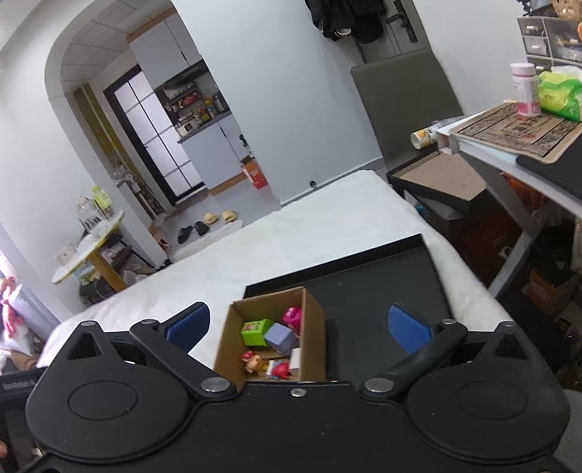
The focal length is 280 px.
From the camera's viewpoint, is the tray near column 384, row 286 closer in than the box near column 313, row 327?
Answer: No.
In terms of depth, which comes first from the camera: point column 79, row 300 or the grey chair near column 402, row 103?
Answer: That's the grey chair near column 402, row 103.
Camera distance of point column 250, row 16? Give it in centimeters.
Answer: Looks like 129cm.
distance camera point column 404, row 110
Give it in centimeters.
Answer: The depth is 87cm.
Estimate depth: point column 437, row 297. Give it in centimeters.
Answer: 42cm.
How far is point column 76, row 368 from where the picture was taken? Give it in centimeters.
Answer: I'd say 5cm.
